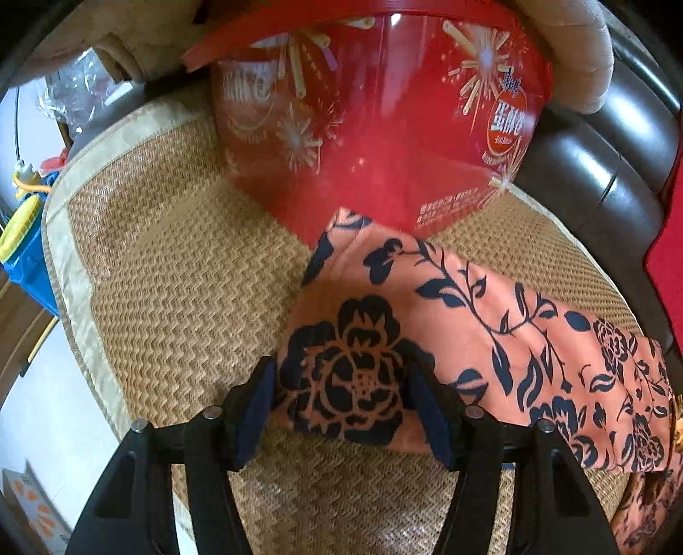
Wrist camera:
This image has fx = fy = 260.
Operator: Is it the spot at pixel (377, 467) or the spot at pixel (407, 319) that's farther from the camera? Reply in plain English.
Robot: Farther: the spot at pixel (407, 319)
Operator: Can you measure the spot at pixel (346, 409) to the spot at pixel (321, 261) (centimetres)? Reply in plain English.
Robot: Estimated: 7.9 centimetres.
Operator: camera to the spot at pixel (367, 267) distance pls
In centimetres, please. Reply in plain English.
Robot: Depth: 14.3 centimetres.
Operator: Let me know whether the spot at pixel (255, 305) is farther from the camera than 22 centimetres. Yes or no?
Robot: no
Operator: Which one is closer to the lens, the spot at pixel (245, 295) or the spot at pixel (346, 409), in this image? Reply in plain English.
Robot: The closer one is the spot at pixel (346, 409).
